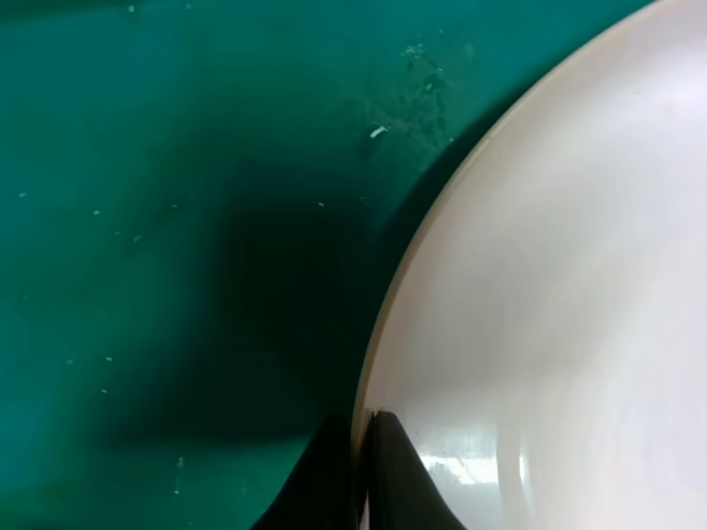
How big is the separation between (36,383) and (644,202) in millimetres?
129

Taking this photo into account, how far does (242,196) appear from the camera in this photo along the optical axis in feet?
0.309

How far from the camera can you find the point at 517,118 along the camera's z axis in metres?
0.092

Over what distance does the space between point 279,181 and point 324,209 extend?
0.034 feet

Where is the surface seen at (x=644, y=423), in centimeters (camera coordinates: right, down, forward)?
(6.4, 3.5, 10.4)

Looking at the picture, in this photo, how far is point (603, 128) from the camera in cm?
9.3

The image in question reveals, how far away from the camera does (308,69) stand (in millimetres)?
91

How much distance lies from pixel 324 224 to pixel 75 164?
4.9 centimetres

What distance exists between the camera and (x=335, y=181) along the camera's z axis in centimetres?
9.5

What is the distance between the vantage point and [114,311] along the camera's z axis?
0.096 m

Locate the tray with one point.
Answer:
(80, 221)

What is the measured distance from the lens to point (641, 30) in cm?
9.1

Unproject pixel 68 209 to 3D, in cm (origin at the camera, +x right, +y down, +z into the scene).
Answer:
(-5.5, -1.1, 9.2)

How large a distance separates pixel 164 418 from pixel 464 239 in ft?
0.239

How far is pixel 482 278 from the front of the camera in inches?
3.78
